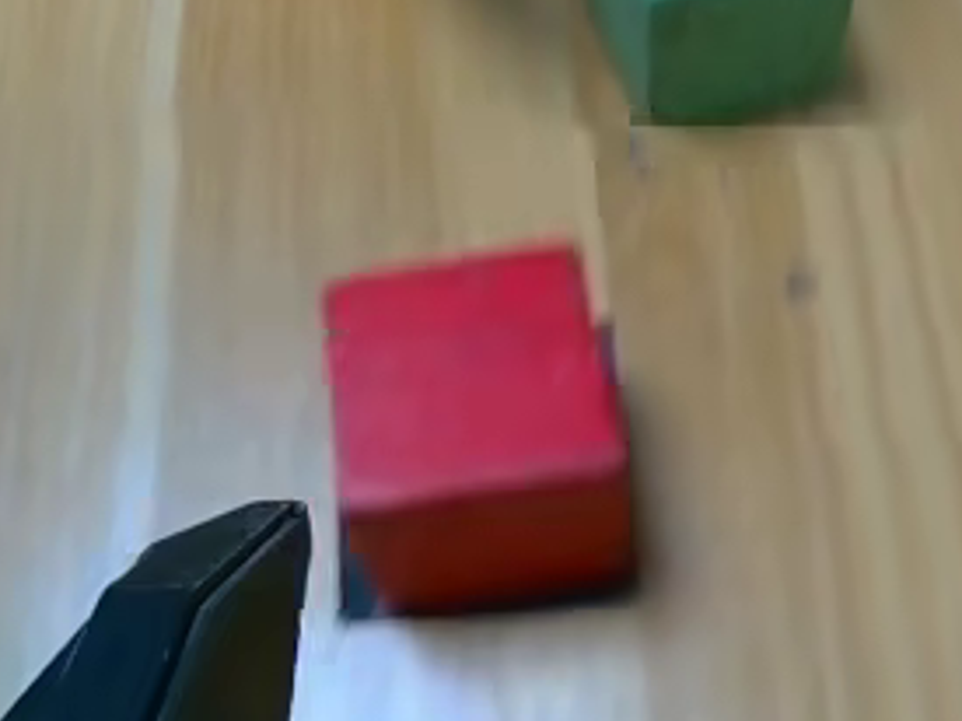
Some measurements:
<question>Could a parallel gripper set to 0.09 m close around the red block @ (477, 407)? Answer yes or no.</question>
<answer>yes</answer>
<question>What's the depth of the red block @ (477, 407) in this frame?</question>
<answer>roughly 196 mm</answer>
